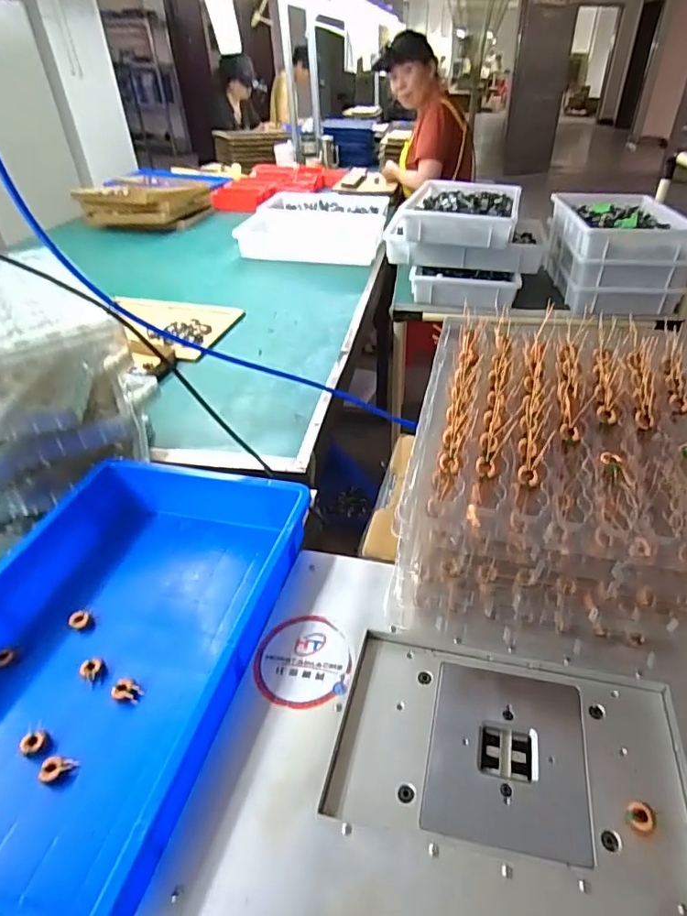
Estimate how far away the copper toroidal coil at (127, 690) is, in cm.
51.6
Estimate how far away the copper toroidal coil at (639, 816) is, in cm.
41.6
